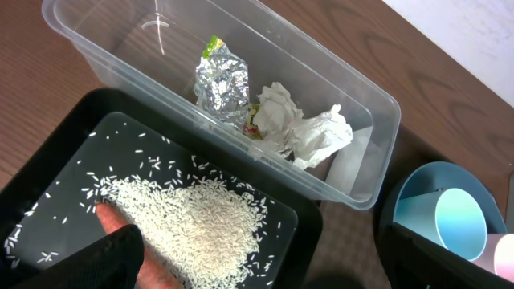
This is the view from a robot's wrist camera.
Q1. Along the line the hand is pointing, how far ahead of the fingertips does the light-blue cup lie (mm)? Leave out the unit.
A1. 150

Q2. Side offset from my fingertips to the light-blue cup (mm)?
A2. 189 to the right

